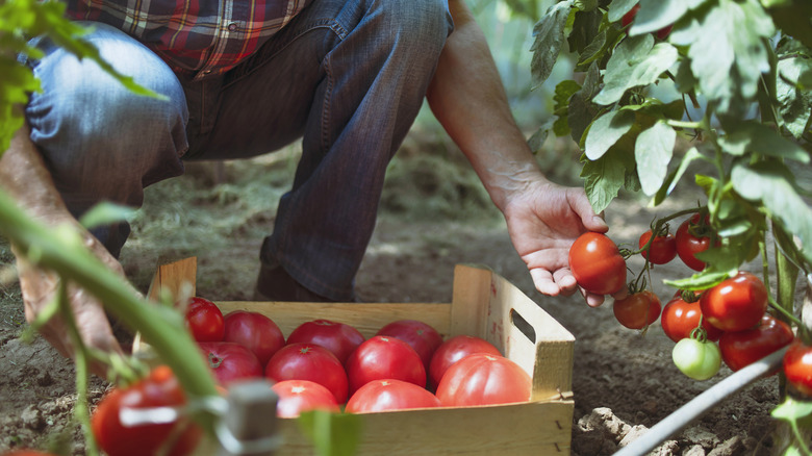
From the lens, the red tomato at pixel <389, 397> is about 103 centimetres away.
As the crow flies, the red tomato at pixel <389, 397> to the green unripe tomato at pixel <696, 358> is 30 centimetres.
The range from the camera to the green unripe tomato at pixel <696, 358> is 98 centimetres.
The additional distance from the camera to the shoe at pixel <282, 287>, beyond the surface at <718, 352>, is 49 centimetres.
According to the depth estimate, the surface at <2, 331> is 124 centimetres from the camera.
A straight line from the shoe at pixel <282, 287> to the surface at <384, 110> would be 32 centimetres long.
